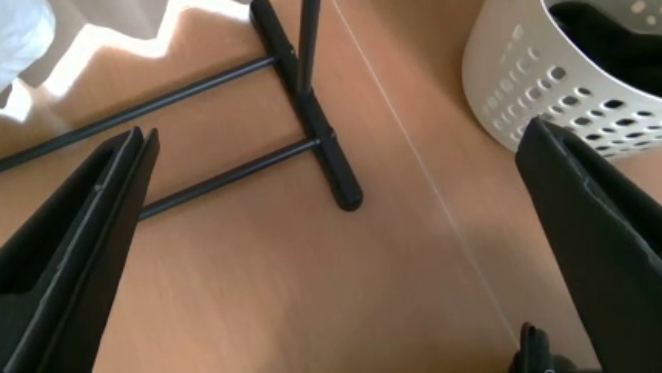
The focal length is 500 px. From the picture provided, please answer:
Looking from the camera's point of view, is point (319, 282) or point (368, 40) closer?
point (319, 282)

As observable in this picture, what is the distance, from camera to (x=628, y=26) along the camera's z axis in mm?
896

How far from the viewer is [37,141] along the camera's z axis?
2.662 feet

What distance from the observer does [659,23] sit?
85.0 centimetres

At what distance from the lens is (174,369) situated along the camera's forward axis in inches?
29.33

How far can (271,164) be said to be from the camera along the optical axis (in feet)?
2.691

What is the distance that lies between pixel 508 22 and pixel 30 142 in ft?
2.482

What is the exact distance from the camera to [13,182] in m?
0.789

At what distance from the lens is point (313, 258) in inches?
31.48

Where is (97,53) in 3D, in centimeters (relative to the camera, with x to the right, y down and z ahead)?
(-41.5, -23.7, 85.9)

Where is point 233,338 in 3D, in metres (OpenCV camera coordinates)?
(-0.148, 0.227, 0.761)

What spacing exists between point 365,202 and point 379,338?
8.25 inches

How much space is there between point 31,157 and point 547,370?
0.791 meters

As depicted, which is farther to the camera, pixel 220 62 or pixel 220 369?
pixel 220 62

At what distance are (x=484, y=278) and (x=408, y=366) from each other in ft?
0.590

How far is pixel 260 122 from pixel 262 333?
0.341 metres

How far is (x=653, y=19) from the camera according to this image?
857 millimetres

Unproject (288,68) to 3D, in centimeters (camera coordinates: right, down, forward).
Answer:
(-7.3, -20.1, 84.6)

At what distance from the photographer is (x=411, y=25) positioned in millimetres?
924

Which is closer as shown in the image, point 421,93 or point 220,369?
point 220,369

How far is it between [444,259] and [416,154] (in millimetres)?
177
